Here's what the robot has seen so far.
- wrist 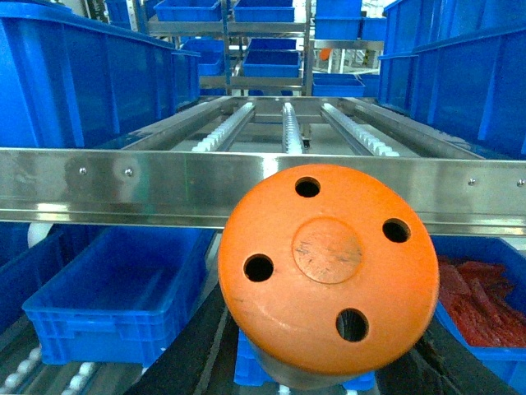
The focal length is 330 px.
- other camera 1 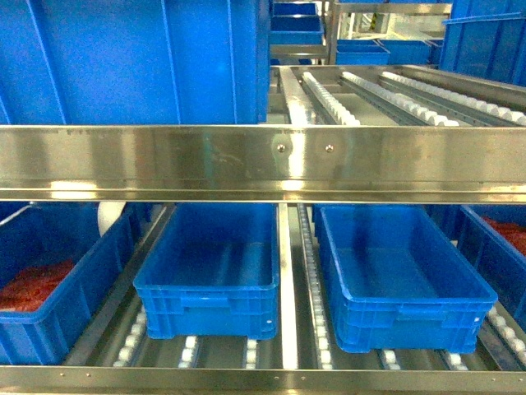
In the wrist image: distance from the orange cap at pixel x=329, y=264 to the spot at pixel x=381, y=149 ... 525 mm
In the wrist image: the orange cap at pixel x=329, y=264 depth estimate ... 64 mm
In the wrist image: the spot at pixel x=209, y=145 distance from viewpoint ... 540 mm
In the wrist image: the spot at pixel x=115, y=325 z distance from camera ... 680 mm
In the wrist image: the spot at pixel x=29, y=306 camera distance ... 700 mm
